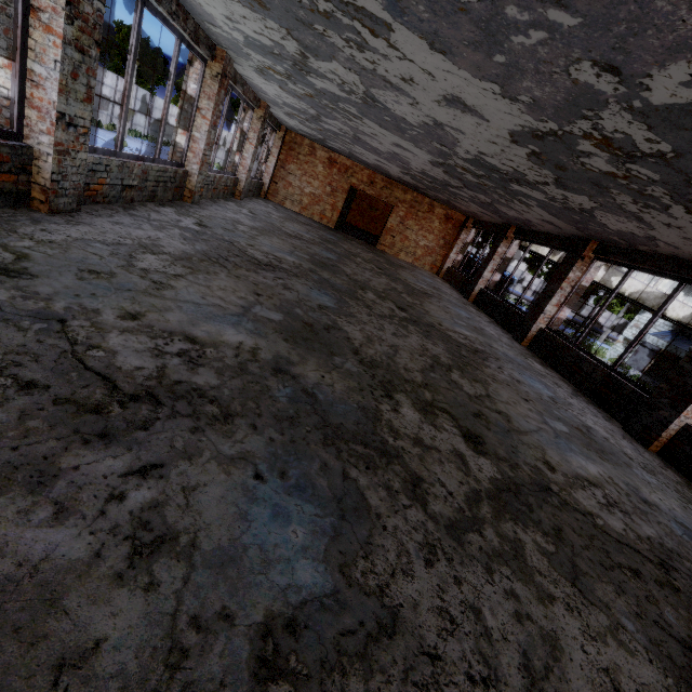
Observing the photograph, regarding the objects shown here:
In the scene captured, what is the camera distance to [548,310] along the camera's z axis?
9648mm

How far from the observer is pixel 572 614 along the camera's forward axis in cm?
214

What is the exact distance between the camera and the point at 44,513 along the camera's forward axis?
1.46 m

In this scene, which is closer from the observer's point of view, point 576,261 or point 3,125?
point 3,125

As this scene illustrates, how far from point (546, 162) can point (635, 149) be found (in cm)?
165

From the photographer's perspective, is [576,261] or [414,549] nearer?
[414,549]

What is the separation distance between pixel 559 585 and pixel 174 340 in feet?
11.2

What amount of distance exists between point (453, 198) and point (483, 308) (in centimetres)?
440

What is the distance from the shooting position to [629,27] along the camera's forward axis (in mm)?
2137

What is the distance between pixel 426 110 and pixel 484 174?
281 centimetres

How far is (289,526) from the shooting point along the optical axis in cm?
188

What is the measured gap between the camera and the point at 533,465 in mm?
3693

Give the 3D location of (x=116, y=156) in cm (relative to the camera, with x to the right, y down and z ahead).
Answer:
(-370, -306, 558)

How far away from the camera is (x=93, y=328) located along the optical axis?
268 cm

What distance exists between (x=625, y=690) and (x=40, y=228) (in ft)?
20.1

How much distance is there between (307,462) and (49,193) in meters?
4.58

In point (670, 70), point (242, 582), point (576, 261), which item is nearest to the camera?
point (242, 582)

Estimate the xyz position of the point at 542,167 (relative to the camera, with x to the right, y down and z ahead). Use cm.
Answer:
(301, -275, 531)

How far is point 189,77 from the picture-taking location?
7.36 meters

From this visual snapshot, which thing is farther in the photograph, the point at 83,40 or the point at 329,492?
the point at 83,40

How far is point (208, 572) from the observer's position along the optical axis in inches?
59.8

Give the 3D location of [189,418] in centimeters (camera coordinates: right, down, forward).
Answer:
(-102, 48, 226)

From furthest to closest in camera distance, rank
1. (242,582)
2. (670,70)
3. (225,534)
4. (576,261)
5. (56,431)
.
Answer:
(576,261) > (670,70) > (56,431) > (225,534) > (242,582)
